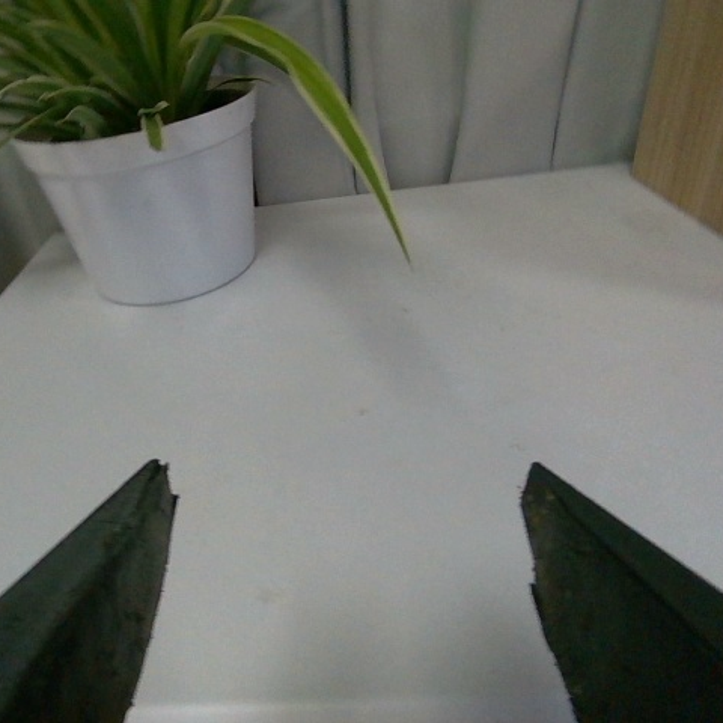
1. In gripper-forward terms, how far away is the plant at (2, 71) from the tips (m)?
~0.361 m
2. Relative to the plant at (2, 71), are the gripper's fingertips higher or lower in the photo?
Lower
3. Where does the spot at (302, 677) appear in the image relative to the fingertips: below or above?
Below
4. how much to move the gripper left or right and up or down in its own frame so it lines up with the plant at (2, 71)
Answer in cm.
Left by 19.2 cm; up by 4.4 cm
